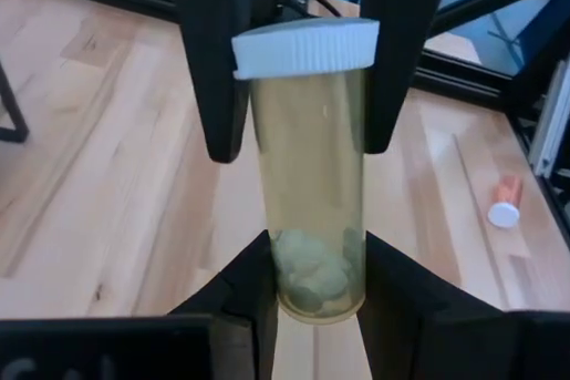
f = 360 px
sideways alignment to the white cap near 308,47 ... left by 0.5 cm
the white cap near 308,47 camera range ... 5.8 cm
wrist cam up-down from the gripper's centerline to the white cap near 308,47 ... up by 5.6 cm
